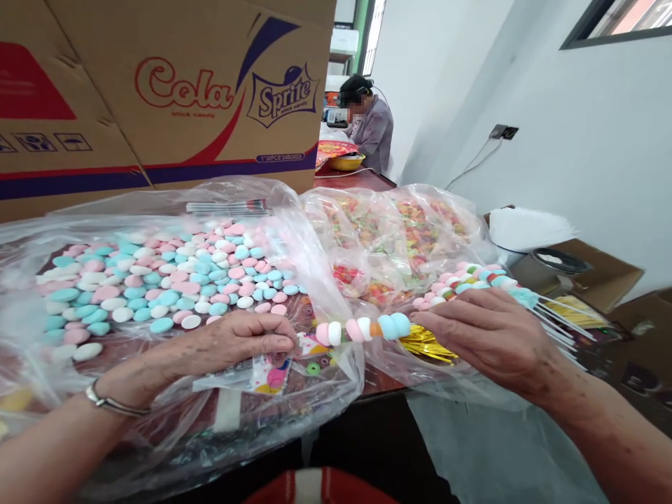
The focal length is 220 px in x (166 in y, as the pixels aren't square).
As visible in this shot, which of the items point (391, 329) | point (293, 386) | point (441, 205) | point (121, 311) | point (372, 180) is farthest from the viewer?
point (372, 180)

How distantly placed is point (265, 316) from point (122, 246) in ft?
1.052

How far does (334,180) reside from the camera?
0.991m

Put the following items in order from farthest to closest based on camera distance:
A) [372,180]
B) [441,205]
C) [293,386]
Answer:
[372,180] → [441,205] → [293,386]

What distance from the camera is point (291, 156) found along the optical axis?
57.0 cm

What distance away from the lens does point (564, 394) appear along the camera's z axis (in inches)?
6.31

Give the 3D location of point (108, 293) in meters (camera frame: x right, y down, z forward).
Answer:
(-0.334, 0.080, 0.315)

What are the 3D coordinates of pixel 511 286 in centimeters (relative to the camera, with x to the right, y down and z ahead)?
(26.8, 7.1, 34.3)

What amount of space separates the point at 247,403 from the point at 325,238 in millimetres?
346

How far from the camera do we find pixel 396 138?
2.044 metres

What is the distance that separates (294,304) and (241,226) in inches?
8.40

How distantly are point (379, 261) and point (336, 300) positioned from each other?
0.146 meters

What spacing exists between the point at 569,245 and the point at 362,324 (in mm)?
862

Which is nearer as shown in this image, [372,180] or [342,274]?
[342,274]

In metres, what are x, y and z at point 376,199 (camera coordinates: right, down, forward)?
(0.103, -0.178, 0.561)

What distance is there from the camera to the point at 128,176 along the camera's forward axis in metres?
0.391

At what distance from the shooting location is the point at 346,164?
102.4 cm

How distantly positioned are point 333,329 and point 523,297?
343 millimetres

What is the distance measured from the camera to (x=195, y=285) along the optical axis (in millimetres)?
340

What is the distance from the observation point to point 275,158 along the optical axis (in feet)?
1.794

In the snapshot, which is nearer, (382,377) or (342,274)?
(382,377)

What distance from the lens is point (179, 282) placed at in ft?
1.138
